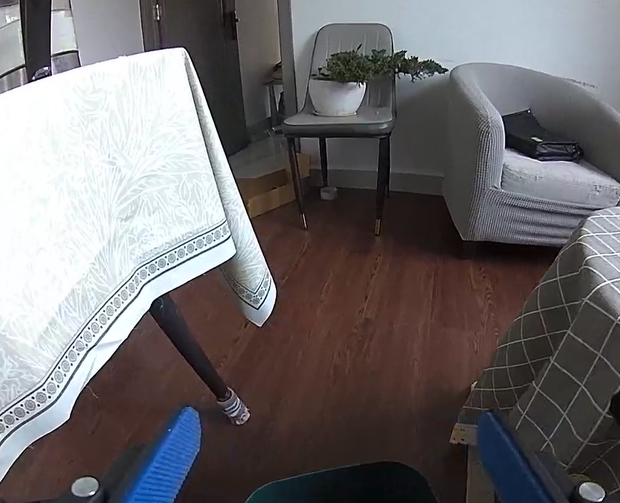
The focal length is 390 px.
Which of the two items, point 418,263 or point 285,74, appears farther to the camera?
point 285,74

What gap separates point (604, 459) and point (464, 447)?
48.2 centimetres

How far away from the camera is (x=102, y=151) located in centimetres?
33.7

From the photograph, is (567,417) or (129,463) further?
(567,417)

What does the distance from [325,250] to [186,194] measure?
97.2 cm

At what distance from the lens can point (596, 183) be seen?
992 mm

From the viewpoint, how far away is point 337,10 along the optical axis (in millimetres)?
1507

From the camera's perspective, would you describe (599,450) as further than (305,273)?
No

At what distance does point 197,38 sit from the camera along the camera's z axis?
7.113 feet

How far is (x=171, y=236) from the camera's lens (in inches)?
17.31

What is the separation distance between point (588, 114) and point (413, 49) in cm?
78.8

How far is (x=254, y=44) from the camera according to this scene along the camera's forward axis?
251.7 centimetres

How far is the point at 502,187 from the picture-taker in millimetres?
1059

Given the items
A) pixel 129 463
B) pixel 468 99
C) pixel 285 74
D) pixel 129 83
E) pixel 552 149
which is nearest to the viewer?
pixel 129 463

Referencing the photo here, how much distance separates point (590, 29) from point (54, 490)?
96.52 inches

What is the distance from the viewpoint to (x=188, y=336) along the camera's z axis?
25.01 inches

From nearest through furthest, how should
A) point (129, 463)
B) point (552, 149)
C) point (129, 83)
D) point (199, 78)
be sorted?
point (129, 463) < point (129, 83) < point (552, 149) < point (199, 78)

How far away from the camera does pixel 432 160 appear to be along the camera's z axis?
170.5 cm

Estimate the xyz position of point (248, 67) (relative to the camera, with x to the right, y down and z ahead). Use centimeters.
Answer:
(-46.6, -138.4, 261.6)

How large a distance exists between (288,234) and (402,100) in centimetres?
79.4

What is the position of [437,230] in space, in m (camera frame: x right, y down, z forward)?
(0.500, -0.092, 1.471)

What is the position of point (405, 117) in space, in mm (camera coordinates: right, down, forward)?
(422, -623, 1645)

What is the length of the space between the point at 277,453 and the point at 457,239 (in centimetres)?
104.4
